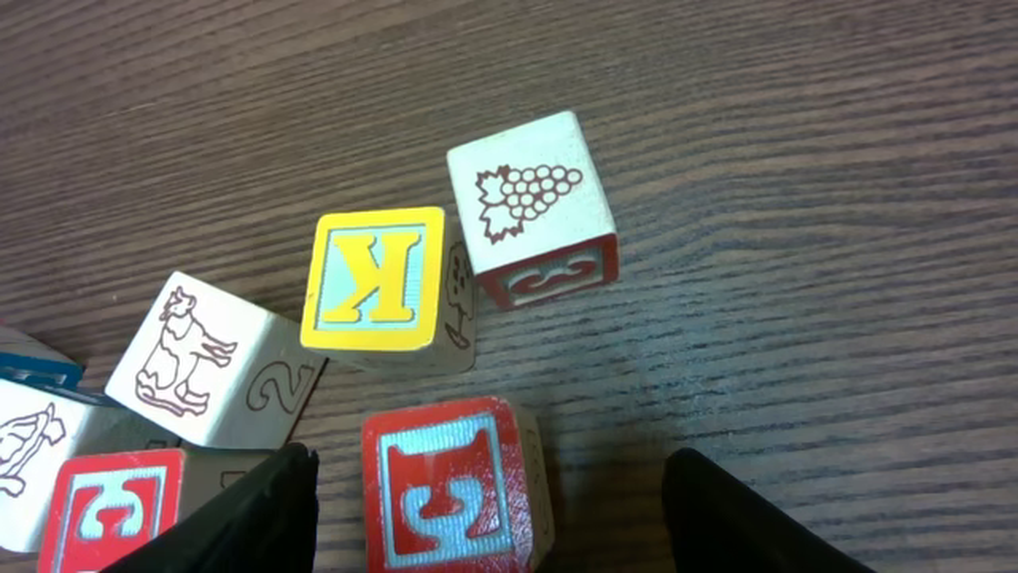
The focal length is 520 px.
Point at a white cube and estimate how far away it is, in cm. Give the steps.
Location: (217, 373)
Opposite edges: (138, 330), (299, 410)
Size in the image = √((299 − 138)² + (410 − 330)²) = 180 px
Actual size ≈ 3.9 cm
Depth = focal length × actual size ÷ size in the image = 520 × 3.9 ÷ 180 = 11.3 cm
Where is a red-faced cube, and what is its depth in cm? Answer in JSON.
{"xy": [535, 214], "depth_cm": 10.5}
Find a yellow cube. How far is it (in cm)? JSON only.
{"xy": [387, 323], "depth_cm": 10.3}
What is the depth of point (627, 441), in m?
0.115
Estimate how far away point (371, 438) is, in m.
0.096
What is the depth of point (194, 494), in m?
0.103
